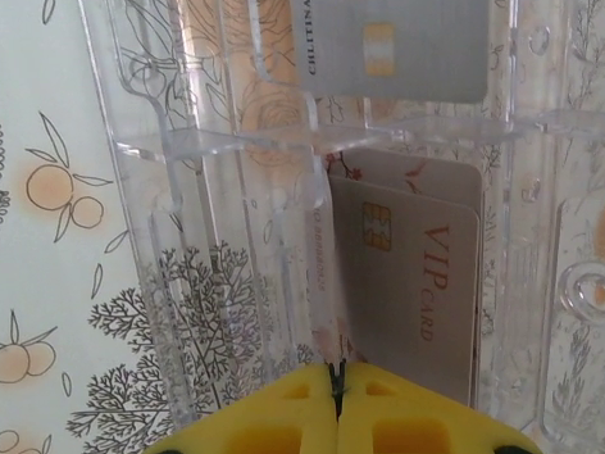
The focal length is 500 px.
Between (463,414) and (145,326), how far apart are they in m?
0.108

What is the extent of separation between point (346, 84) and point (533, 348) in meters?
0.232

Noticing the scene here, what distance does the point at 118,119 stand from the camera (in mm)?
133

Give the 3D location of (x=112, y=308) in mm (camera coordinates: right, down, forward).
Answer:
(-54, 23, 147)

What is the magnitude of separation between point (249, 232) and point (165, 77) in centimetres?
5.4

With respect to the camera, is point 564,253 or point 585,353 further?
point 585,353

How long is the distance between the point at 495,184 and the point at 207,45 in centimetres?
14.6

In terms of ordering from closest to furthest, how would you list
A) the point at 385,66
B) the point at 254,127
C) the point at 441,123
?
the point at 385,66
the point at 254,127
the point at 441,123

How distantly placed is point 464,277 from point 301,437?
54mm

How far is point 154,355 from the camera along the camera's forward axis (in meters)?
0.158

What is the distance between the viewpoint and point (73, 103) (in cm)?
12.6

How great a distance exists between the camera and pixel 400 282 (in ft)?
0.403

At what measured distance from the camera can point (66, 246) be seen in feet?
0.443

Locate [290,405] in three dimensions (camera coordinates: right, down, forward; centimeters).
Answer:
(-0.2, 2.7, 7.6)

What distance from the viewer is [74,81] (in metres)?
0.125

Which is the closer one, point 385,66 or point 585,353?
point 385,66

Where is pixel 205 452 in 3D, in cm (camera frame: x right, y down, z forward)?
(-1.2, 2.8, 6.5)

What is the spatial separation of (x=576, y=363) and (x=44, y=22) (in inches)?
13.51

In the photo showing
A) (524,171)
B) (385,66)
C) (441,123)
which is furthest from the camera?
(524,171)

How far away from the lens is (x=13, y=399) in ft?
0.458

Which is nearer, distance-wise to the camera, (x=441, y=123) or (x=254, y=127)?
(x=254, y=127)

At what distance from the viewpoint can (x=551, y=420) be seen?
0.323 m

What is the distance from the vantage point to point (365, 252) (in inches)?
5.18
